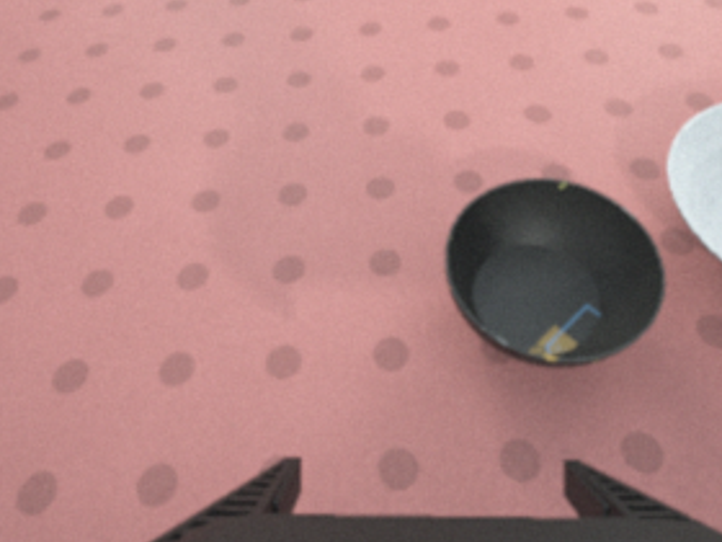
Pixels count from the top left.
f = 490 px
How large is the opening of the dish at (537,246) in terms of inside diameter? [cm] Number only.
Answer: 10
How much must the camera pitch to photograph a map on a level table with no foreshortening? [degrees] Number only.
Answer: 31
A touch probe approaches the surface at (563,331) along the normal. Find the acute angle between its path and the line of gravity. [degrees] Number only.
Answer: 0
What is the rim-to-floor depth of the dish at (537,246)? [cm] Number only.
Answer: 4
